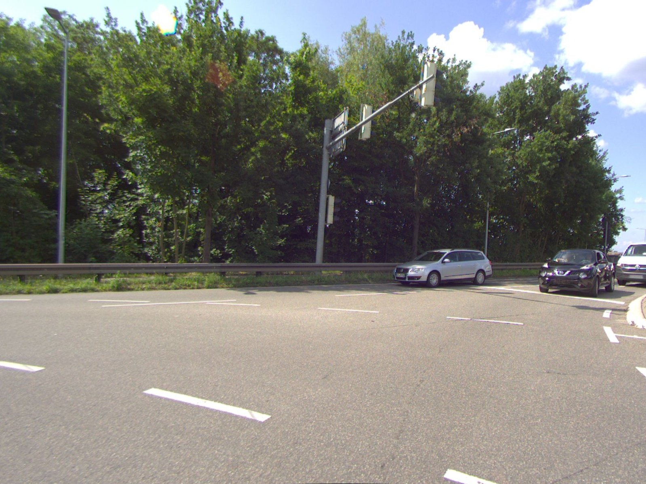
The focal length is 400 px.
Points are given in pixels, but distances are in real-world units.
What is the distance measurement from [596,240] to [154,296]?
4733cm

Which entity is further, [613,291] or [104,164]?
[104,164]

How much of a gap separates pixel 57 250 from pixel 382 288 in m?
11.8

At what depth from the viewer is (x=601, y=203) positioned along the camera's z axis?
104ft

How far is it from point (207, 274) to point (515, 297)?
395 inches

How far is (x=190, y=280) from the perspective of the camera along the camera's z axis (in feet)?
45.1

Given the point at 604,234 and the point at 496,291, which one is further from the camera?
the point at 604,234

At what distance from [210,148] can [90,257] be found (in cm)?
632

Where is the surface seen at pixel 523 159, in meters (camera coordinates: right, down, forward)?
(12.88, -5.13, 24.90)

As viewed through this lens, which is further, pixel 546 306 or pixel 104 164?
pixel 104 164

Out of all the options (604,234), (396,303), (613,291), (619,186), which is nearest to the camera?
(396,303)

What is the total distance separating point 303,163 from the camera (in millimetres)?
19220

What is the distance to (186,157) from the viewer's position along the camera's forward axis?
15037 mm

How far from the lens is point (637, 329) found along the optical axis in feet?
22.8

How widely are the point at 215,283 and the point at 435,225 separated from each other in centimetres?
1573

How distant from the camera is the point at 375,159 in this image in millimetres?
19585

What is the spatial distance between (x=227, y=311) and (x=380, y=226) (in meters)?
18.3

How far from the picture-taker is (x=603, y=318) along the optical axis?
815 cm

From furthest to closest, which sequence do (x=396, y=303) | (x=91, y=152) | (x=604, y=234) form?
(x=604, y=234) > (x=91, y=152) > (x=396, y=303)

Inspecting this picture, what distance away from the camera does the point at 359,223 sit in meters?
23.1

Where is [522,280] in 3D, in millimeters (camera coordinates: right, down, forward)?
(9193, 1685, 17806)

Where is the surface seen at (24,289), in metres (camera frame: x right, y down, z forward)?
(-8.48, 1.30, 11.86)

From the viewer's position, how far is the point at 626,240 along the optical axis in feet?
58.5
